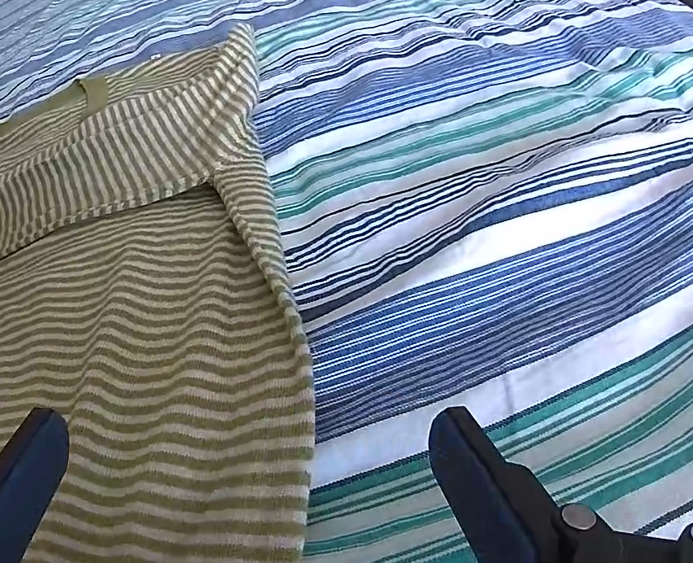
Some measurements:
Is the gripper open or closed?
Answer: It is open.
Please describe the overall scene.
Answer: An olive-green and cream striped knitted garment lies partly folded on a cloth with blue, green and white stripes. Two dark gripper fingers, set apart from each other, extend into view from the lower part of the image.
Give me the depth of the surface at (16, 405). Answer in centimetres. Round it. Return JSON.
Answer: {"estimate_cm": 18}
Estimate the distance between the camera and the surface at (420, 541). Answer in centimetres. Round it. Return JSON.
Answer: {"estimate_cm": 12}
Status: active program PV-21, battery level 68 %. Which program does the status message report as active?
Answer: The active program is PV-21.
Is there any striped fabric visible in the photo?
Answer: Yes, there is.
